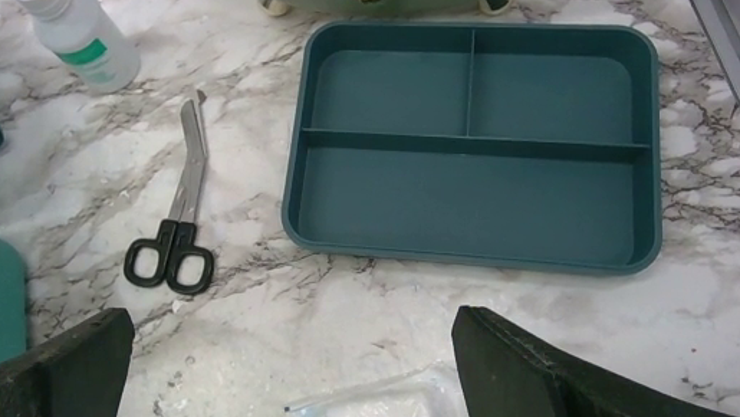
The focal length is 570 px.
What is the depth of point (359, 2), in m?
0.368
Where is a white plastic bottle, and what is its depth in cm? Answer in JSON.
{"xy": [74, 26], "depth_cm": 35.4}
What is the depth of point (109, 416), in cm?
13.3
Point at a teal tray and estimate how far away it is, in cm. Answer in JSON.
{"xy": [497, 145], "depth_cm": 34.8}
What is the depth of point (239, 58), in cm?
41.1
